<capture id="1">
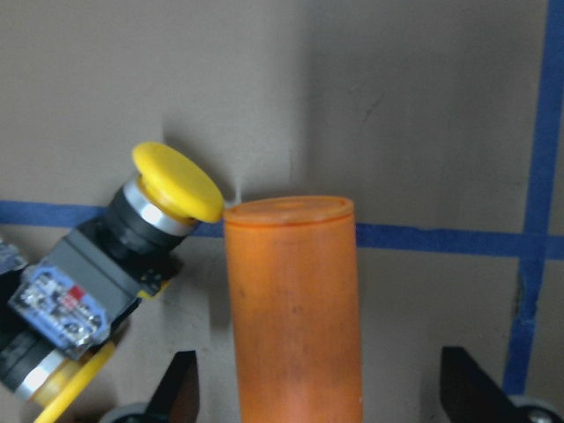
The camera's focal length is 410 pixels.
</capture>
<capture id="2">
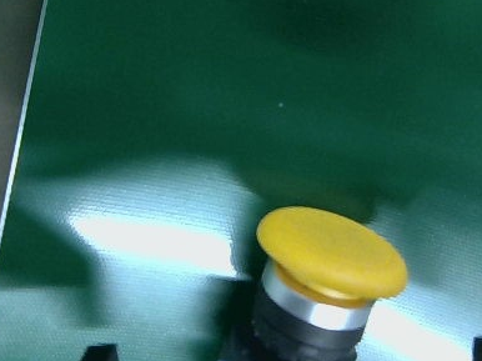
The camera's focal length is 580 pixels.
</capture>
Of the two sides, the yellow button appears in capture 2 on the right.
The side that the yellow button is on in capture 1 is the left.
